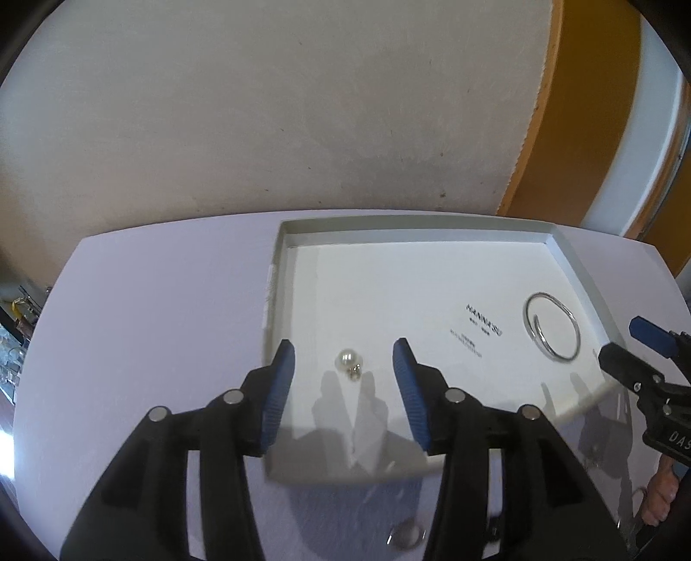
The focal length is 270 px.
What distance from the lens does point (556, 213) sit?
0.876 feet

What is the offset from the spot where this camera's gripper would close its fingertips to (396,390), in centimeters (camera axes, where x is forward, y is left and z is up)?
(2.5, -3.3, -3.2)

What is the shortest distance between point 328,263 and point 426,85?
0.611ft

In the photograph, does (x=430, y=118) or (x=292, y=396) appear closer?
(x=292, y=396)

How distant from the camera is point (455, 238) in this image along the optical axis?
237 mm

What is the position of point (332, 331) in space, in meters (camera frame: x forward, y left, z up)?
(0.181, 0.008, -0.033)

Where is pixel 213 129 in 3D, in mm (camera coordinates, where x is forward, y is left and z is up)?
(203, 128, 150)

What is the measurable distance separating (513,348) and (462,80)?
9.30 inches

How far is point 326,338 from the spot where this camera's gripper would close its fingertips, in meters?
0.049

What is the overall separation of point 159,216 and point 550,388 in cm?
45.0

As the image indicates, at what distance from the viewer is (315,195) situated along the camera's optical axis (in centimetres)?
27.7

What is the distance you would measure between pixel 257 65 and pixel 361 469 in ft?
1.005

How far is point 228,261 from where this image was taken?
0.732 ft

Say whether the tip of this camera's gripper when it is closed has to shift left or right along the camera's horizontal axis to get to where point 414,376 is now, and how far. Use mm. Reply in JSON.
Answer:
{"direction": "right", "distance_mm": 26}

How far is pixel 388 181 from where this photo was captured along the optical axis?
0.870ft

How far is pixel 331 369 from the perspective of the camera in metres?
0.164

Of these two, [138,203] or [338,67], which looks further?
[138,203]

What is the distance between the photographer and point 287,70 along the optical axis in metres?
0.167

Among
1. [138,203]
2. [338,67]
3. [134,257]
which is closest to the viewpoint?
[338,67]

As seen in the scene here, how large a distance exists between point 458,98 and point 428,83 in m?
0.034

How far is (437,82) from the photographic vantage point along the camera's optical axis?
17.6 cm

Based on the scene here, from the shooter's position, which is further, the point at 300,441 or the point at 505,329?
the point at 505,329

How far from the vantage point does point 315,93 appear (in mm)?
188

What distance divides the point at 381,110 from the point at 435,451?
24.9cm

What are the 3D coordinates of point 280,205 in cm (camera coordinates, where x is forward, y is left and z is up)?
(28.4, 7.2, 8.8)

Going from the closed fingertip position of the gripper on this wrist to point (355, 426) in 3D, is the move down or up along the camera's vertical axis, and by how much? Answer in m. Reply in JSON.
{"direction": "down", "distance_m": 0.050}

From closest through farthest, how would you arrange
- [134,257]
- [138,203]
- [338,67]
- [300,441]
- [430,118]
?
[300,441] < [338,67] < [430,118] < [134,257] < [138,203]
